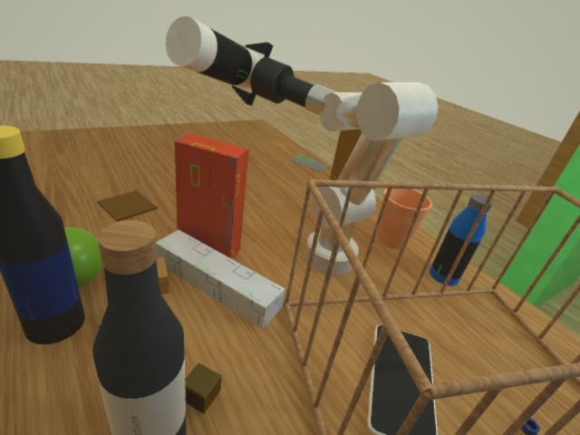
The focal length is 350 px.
How far into the scene is the block seen at [202, 387], counting from the camera?
(A) 0.57 m (B) 0.34 m
(B) 0.34 m
How far into the scene is the bottle seen at [138, 338], counting from the camera?
(A) 0.22 m (B) 0.16 m (C) 0.31 m (D) 0.11 m
(A) 0.22 m
How far into the scene is pixel [535, 240], counting from the camera?
(A) 0.70 m (B) 2.71 m (C) 1.38 m
(C) 1.38 m
How far into the scene is pixel [162, 275], counting from the camera?
(A) 0.46 m (B) 1.27 m (C) 0.76 m (D) 0.27 m
(A) 0.46 m
How far into the scene is pixel [72, 217], counting from the camera?
(A) 0.58 m (B) 0.28 m
(A) 0.58 m
How far into the scene is pixel [15, 205], counting from the camera?
(A) 0.31 m (B) 0.17 m
(A) 0.31 m
So how far away from us is pixel [540, 231] in this picture?
(A) 1.36 m (B) 0.68 m
(A) 1.36 m
What's the depth to pixel [524, 208]?
(A) 22.14 m (B) 4.69 m (C) 2.16 m (D) 10.19 m
(C) 2.16 m
